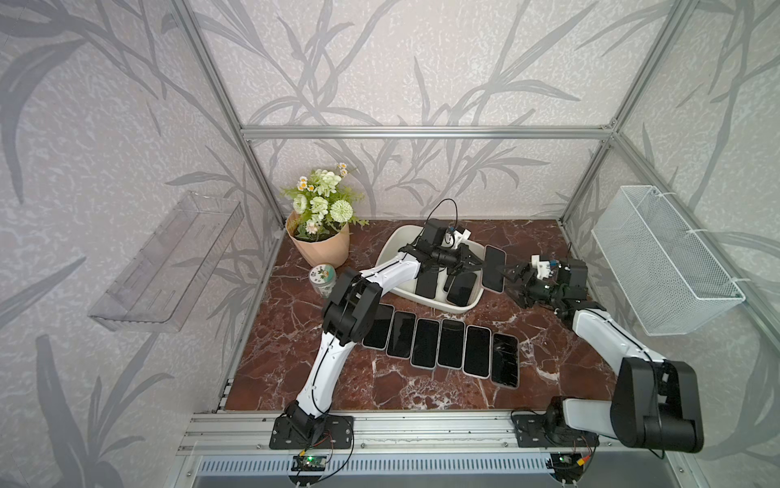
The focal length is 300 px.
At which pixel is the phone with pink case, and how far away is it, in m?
(401, 334), 0.572 m
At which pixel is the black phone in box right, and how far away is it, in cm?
(460, 291), 116.3 cm
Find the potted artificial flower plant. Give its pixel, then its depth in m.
(318, 227), 0.949 m
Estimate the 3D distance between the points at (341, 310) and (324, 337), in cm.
7.1
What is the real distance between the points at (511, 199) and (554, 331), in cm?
53.2
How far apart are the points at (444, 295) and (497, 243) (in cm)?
32.7
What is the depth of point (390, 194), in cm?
117.9
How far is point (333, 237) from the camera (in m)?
0.93
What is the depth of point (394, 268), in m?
0.68
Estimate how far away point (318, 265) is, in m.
0.98
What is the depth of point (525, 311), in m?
0.97
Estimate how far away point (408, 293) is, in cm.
91.8
